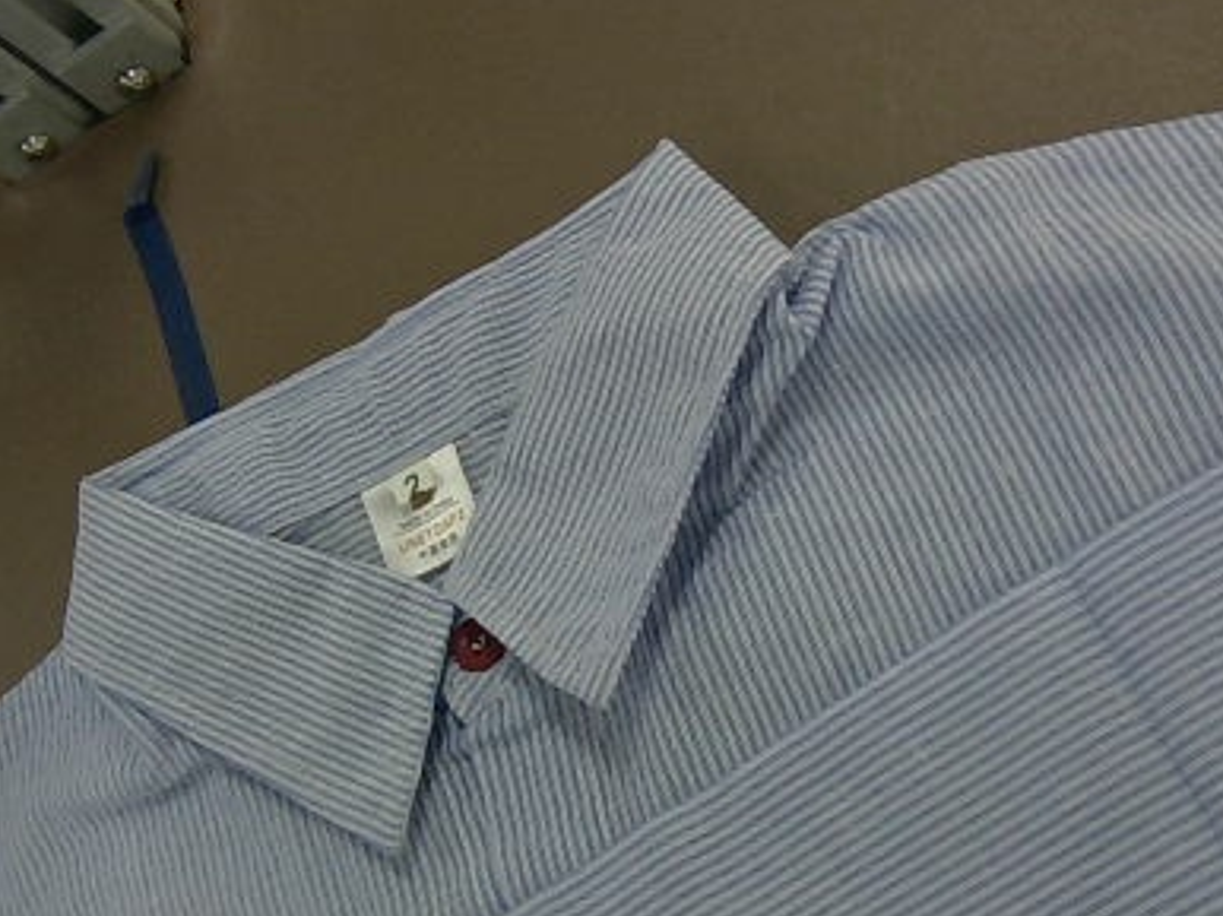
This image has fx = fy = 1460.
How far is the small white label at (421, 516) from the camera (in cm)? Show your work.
Physical size ~ 2.4 cm
Endpoints: (379, 538), (470, 492)
Size in pixels = sqrt((470 - 379)**2 + (538 - 492)**2) = 102 px
Distance = focal length * physical size / size in pixels = 1460 * 2.4 / 102 = 34.4 cm
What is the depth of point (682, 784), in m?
0.29
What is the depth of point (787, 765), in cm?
27.9
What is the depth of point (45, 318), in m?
0.39
